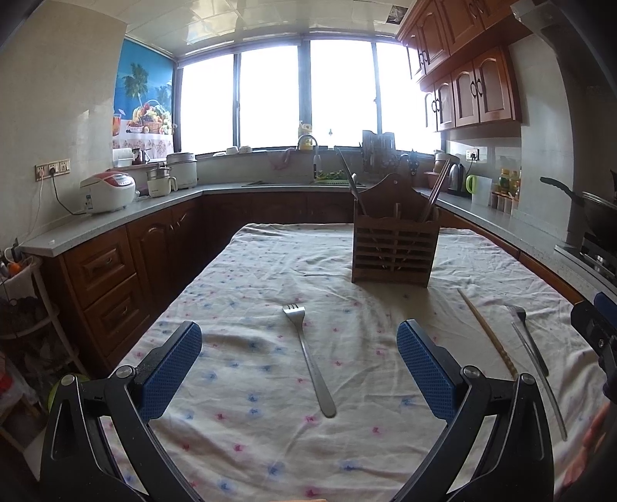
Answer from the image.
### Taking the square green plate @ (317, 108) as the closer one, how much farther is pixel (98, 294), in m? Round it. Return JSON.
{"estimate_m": null}

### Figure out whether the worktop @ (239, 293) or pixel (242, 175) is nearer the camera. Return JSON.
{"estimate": "worktop @ (239, 293)"}

